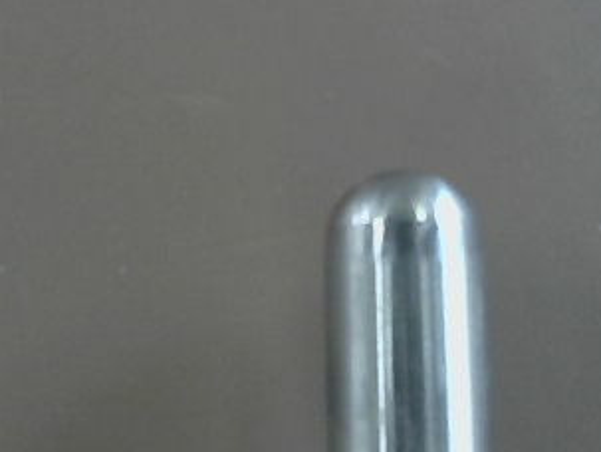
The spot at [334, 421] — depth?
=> 0.168 m
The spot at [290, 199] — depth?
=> 0.171 m
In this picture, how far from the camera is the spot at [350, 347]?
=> 0.167 m
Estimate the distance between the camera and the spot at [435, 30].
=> 0.171 m
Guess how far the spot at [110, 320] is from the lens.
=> 0.171 m
